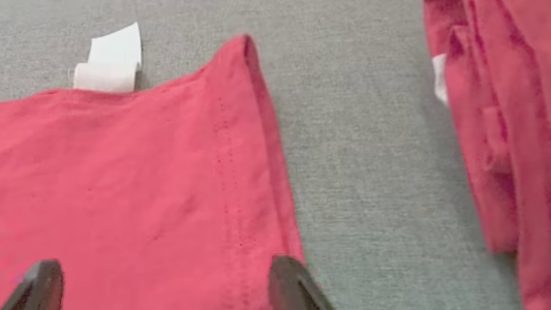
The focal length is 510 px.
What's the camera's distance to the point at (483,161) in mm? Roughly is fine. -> Looks like 160 millimetres.
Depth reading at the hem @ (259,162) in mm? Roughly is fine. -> It's about 183 millimetres away.
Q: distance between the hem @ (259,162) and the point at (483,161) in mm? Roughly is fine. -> About 67 millimetres, straight-line.
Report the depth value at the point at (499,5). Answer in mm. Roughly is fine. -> Looks like 171 millimetres.
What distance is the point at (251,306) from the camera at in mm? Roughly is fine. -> That's 148 millimetres.
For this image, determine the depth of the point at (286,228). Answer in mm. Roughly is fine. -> 166 millimetres or so.
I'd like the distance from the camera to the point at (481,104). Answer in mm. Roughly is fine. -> It's about 161 millimetres away.
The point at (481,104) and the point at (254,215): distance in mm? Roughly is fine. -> Approximately 71 millimetres.
